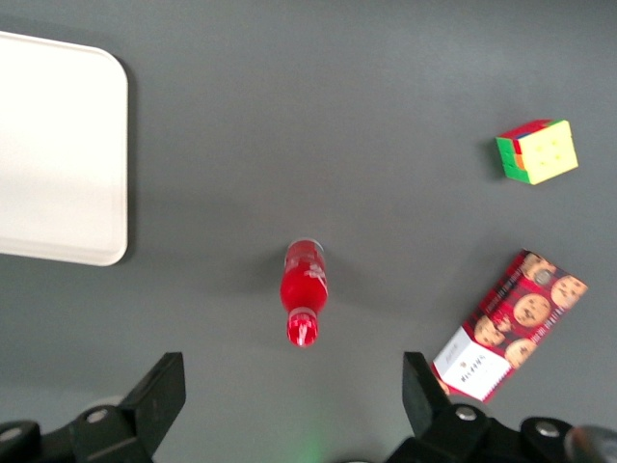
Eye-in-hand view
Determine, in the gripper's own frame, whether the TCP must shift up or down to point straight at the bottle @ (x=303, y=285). down
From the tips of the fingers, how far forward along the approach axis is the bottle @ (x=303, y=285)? 230 mm
